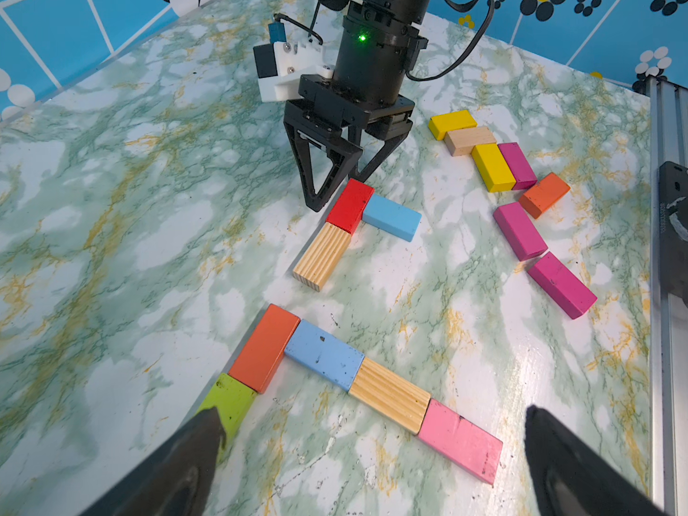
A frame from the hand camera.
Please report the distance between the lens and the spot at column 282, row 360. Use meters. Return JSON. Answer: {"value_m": 0.272}
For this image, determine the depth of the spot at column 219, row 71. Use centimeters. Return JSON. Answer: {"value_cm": 43.9}
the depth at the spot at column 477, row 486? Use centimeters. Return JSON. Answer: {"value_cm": 23.6}
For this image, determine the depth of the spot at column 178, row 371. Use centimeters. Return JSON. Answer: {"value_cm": 26.6}
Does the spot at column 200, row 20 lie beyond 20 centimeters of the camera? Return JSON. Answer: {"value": true}
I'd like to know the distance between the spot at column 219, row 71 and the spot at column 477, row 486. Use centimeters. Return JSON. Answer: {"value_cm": 52.2}
